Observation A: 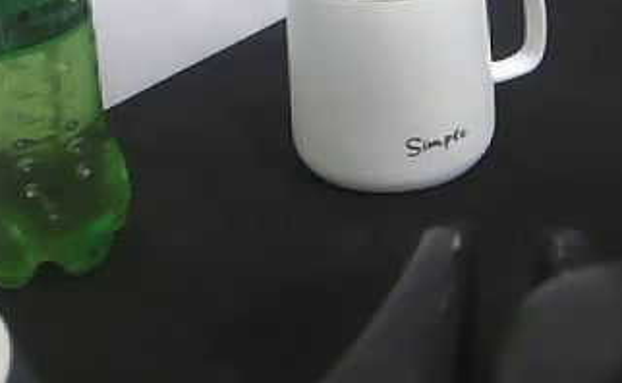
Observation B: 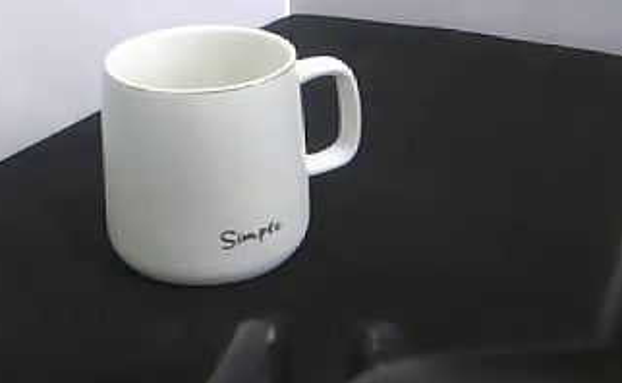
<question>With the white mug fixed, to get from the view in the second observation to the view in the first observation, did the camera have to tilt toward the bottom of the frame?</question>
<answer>Yes.</answer>
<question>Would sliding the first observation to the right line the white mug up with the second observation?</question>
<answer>No.</answer>
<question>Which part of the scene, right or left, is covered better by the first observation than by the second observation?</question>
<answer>Left.</answer>
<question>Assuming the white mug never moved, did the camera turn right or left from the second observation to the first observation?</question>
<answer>Left.</answer>
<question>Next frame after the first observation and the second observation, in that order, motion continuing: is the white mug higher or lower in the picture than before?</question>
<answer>Lower.</answer>
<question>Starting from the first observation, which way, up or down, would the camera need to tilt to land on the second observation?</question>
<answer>Up.</answer>
